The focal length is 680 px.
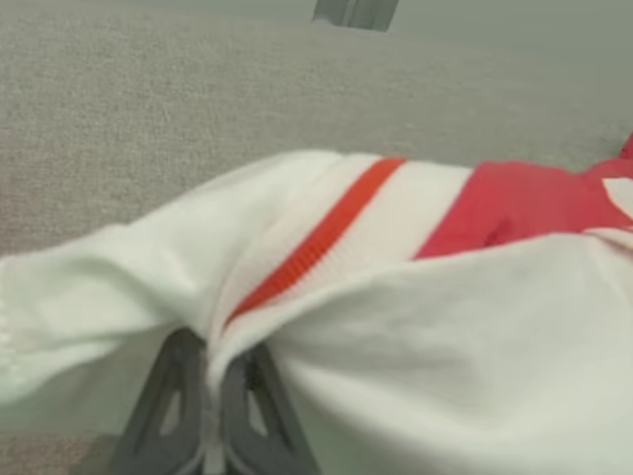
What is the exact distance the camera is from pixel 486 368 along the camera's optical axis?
11.0 cm

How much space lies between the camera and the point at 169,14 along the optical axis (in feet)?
1.130

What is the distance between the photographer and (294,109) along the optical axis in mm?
287

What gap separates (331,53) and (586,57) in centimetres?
52.2

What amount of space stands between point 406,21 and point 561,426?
651 mm

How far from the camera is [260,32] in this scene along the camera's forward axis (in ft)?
1.147

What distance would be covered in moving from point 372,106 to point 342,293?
21.6 cm

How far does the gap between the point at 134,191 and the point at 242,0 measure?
49.3cm

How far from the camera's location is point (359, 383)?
10.4 centimetres

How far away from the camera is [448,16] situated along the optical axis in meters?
0.723

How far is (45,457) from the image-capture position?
14.5 cm

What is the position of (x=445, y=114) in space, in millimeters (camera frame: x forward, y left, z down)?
(315, -54, -51)

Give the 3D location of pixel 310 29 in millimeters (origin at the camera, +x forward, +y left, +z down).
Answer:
(367, 4, -105)

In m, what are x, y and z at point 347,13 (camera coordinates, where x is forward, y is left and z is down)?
(0.702, -0.027, -0.214)

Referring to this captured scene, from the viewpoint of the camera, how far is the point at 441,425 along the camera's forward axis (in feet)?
0.347

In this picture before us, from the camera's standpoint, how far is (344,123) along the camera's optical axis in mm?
287
